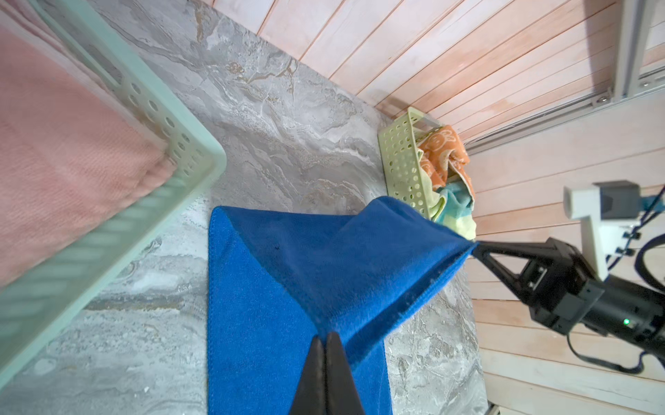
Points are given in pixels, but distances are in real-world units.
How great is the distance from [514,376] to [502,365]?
3.5 cm

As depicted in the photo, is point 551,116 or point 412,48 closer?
point 412,48

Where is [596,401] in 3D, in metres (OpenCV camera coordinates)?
(0.644, 0.417, 0.551)

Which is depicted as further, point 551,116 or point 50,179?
point 551,116

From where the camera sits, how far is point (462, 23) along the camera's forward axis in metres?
0.374

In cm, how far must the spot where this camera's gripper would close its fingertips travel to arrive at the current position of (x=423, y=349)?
48.7

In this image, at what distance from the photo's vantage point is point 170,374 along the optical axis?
0.213 metres

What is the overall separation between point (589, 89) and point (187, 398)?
3.079 feet

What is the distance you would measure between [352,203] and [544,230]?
0.596m

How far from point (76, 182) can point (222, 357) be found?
7.52 inches

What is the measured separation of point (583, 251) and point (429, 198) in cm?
24.5

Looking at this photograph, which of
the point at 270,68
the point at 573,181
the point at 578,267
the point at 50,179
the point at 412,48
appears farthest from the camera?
the point at 573,181

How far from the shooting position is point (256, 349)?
258mm

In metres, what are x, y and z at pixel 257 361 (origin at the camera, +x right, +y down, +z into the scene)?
(-0.075, 0.153, 0.257)

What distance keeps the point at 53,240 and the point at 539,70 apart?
77.8cm

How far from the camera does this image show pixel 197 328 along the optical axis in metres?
0.234

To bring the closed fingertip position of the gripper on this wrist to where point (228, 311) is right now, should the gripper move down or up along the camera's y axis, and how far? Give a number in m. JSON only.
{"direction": "down", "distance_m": 0.048}

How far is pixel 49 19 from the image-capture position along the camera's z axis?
0.168m

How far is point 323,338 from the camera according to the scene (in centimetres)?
9.2

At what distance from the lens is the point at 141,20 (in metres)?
0.251

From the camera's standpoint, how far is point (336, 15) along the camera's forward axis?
0.342 metres

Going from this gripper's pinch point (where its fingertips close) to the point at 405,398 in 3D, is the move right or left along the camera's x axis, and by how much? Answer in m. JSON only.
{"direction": "right", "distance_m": 0.144}

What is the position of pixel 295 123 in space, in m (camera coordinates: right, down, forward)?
(-0.048, -0.130, 0.364)

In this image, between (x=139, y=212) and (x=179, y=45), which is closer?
(x=139, y=212)

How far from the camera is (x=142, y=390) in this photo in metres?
0.199

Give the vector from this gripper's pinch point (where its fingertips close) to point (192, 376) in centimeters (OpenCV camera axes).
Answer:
(-12.8, 9.6, 13.0)

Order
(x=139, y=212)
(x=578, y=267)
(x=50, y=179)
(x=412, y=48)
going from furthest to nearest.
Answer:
(x=412, y=48) → (x=578, y=267) → (x=139, y=212) → (x=50, y=179)
